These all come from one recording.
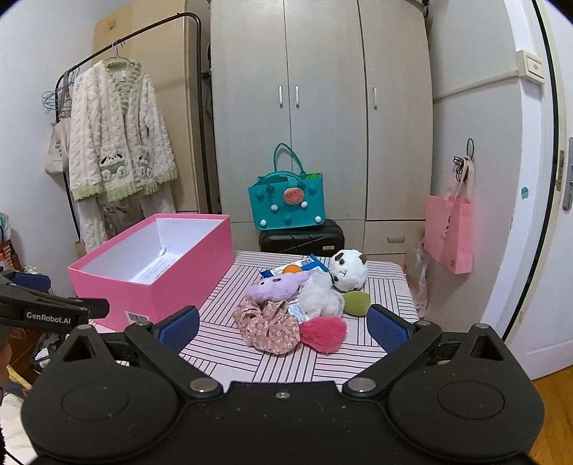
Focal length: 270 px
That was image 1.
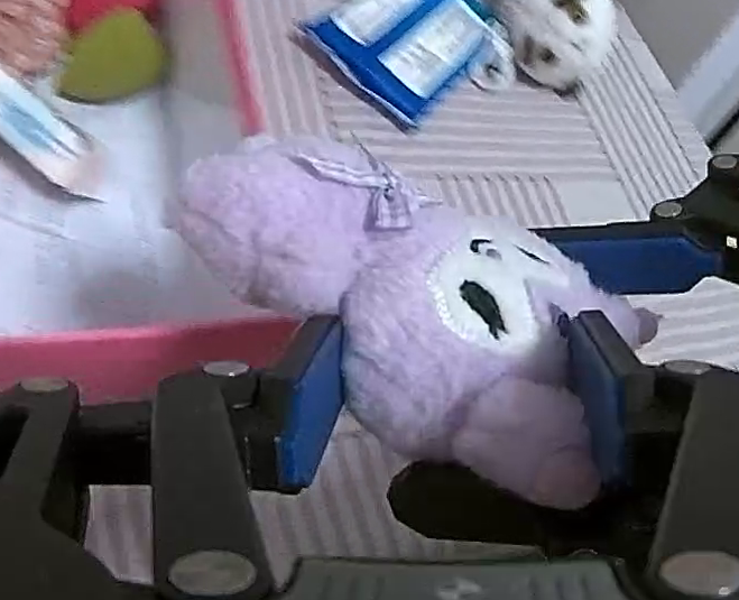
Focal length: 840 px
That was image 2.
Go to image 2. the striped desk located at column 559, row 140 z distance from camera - 482 mm.
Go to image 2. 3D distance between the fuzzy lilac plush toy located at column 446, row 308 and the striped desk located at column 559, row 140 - 359 mm.
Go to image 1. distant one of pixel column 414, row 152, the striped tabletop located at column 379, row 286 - Pixel column 414, row 152.
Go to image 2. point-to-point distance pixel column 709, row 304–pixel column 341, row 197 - 348 mm.
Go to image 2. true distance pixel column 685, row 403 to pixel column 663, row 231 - 93 mm.
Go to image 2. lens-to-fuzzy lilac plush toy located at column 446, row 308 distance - 150 mm.
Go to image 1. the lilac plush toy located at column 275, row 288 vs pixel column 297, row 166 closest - The lilac plush toy located at column 275, row 288.
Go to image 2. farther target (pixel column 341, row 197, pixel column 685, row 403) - Pixel column 341, row 197.
